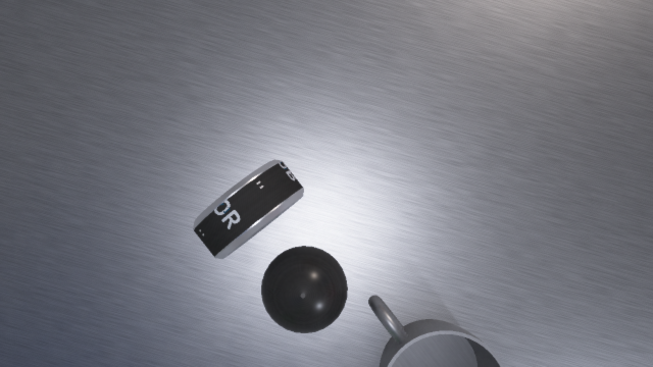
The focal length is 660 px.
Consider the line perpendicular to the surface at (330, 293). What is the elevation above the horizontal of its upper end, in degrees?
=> 53 deg
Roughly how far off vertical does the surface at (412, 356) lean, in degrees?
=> 90 deg
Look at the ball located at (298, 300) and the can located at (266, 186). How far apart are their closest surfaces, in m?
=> 0.024 m
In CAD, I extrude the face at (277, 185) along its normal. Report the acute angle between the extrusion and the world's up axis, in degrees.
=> 44 deg
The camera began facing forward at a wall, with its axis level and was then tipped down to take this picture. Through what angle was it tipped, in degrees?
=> 89 deg
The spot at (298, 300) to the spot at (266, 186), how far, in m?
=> 0.086 m
